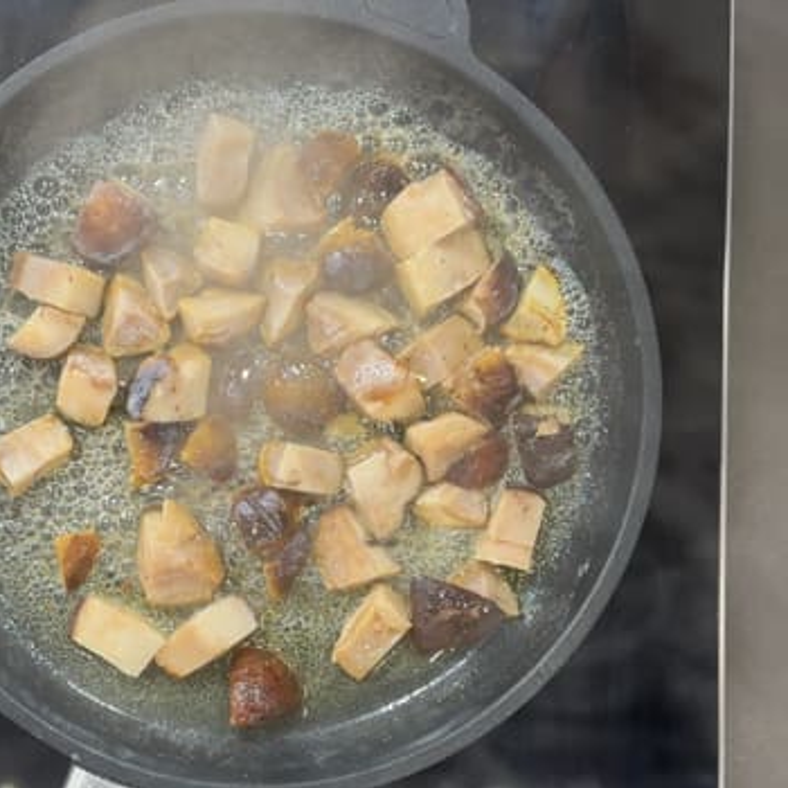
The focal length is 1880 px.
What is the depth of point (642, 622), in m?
0.669
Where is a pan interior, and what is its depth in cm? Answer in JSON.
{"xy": [1, 392], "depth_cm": 66.0}
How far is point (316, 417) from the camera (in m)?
0.649
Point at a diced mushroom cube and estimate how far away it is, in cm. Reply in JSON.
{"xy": [176, 557], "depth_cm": 64.5}
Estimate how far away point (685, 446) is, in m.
0.670
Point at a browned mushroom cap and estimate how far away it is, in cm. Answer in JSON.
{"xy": [111, 221], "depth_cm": 64.6}
